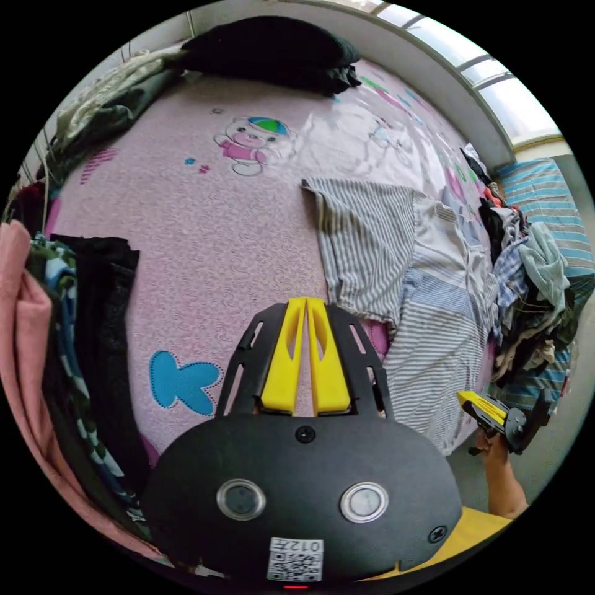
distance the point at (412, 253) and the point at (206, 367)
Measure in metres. 0.381 metres
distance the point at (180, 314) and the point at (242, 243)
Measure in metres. 0.117 metres
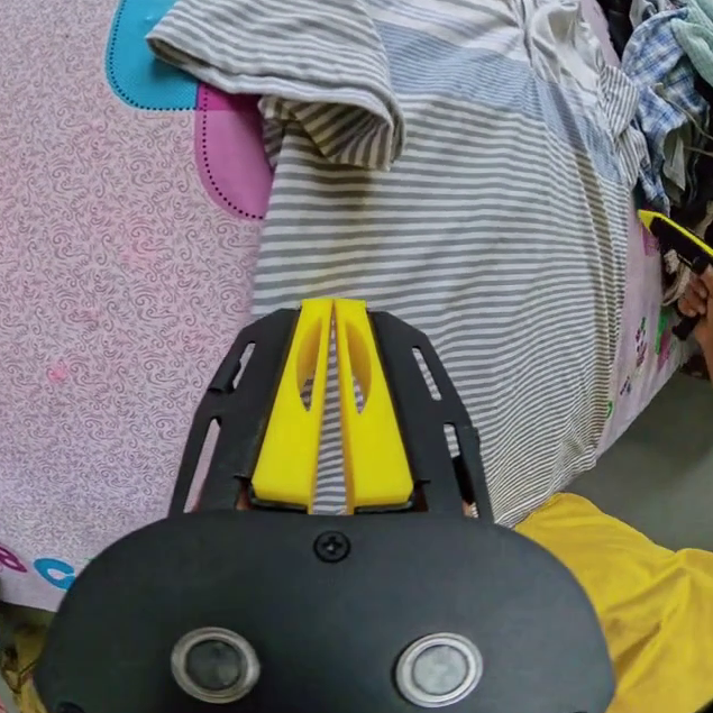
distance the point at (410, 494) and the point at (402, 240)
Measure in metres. 0.198 metres
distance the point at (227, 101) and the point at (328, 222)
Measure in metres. 0.110 metres
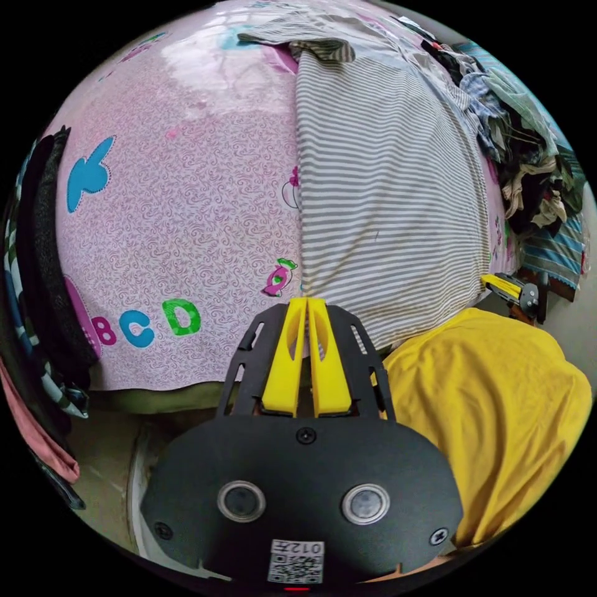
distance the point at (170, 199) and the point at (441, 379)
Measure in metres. 0.449 metres
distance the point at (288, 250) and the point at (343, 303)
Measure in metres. 0.111 metres
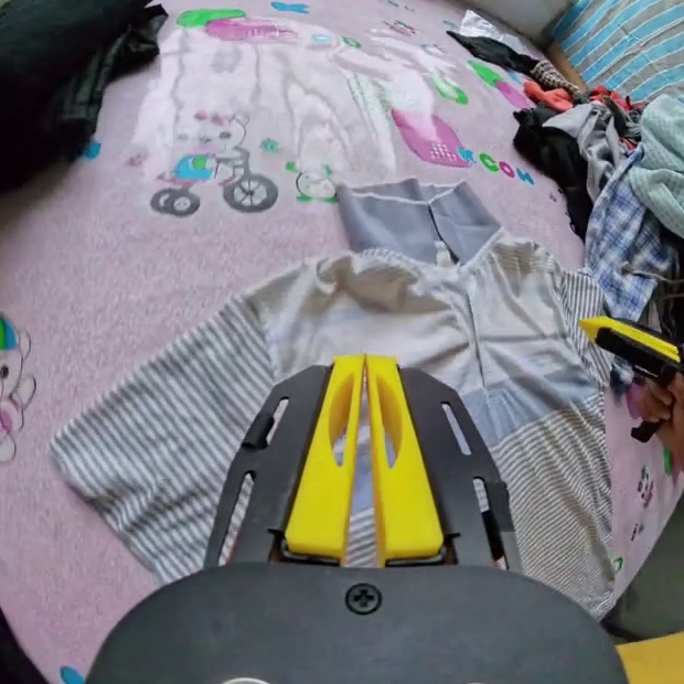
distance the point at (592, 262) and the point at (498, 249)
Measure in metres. 0.334 metres
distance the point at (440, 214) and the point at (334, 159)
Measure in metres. 0.169 metres
